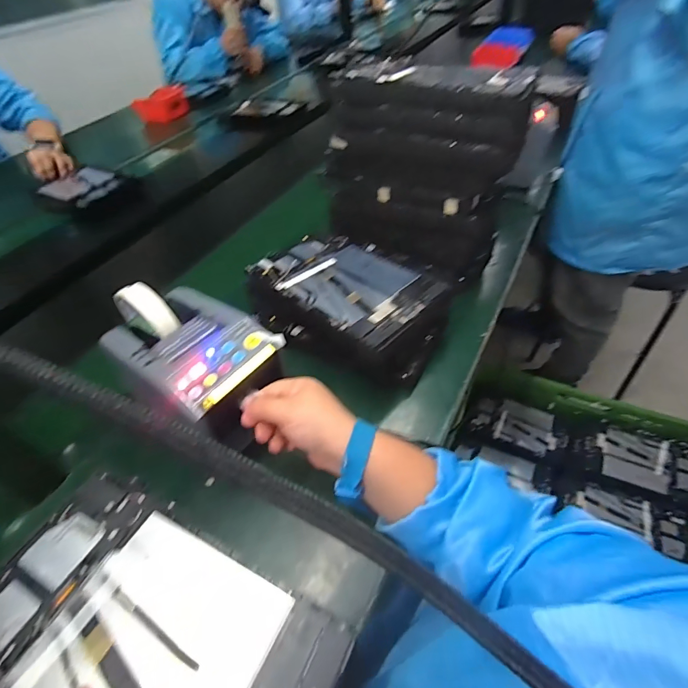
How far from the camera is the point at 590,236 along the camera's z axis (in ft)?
2.820

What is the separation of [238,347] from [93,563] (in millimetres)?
193

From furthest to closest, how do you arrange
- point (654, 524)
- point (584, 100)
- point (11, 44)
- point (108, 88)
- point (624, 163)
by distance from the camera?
point (108, 88) → point (11, 44) → point (654, 524) → point (584, 100) → point (624, 163)

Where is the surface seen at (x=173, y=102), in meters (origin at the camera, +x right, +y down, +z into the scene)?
(-0.535, -0.757, 1.251)

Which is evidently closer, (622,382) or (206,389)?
(206,389)

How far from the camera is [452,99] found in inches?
18.06

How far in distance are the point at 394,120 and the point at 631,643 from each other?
1.733ft

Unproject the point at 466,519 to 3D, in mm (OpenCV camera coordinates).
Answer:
(95, 136, 307)

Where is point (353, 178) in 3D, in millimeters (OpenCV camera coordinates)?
(14, -244, 586)

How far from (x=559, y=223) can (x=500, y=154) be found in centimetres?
51.7

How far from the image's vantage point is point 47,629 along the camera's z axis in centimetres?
24.8

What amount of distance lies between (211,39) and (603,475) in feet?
6.217

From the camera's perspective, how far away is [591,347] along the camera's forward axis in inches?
42.11

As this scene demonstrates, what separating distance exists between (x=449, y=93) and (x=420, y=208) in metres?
0.146

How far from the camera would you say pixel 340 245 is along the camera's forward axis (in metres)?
0.581

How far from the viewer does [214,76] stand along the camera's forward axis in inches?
60.08

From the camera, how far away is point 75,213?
0.836m

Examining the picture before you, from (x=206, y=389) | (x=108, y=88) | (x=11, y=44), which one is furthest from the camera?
(x=108, y=88)

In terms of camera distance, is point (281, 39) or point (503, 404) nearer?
point (503, 404)

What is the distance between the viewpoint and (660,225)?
0.735 meters

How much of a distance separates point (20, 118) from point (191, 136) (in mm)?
459

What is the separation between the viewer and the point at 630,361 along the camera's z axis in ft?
3.893

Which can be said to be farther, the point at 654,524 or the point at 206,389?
the point at 654,524
